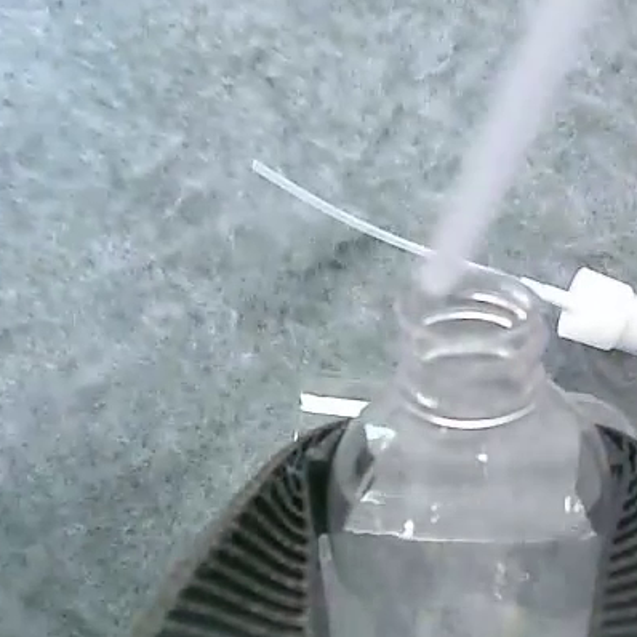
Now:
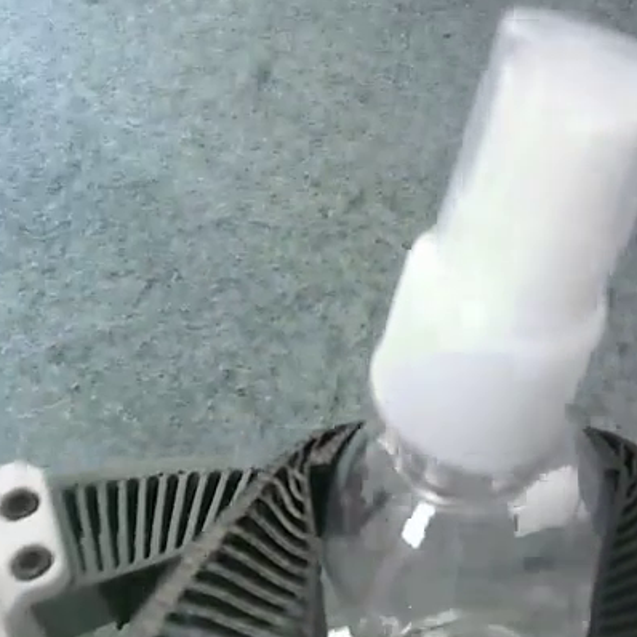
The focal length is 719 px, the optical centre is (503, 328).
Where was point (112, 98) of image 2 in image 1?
out of view
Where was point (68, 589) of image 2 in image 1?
moved
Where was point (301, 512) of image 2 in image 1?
on the gripper
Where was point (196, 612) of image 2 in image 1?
on the gripper
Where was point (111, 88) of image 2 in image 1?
out of view
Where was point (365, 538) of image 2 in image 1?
moved
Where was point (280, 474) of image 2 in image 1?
on the gripper
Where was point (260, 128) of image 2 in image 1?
out of view
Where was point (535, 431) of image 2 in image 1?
moved
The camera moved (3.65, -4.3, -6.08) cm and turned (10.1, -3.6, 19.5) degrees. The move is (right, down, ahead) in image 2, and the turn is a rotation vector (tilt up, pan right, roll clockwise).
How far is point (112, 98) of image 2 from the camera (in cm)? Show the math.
In image 1: out of view, so can't triangulate
Estimated depth ≈ 44.6 cm
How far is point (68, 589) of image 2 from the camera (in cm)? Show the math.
In image 1: it moved, so can't triangulate
Estimated depth ≈ 12.2 cm
